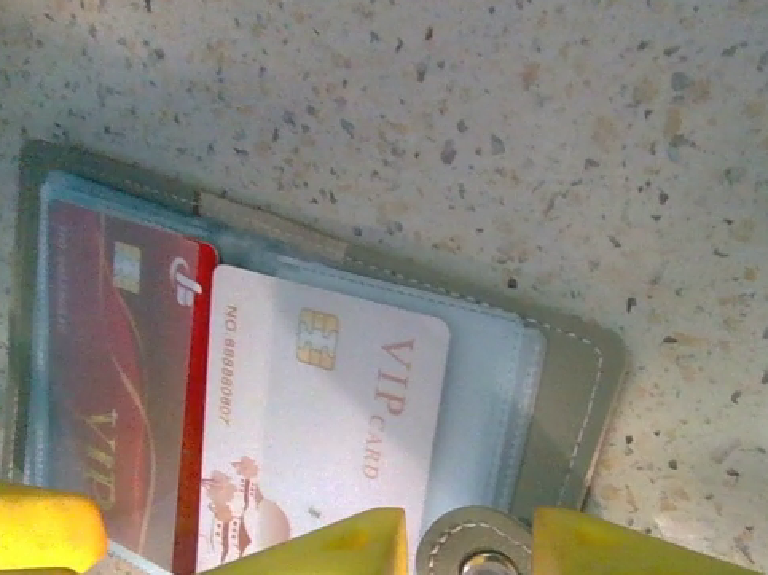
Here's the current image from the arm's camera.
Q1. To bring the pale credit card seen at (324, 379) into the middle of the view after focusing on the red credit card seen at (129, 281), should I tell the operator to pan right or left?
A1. Right

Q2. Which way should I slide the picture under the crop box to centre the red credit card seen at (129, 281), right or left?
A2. Right

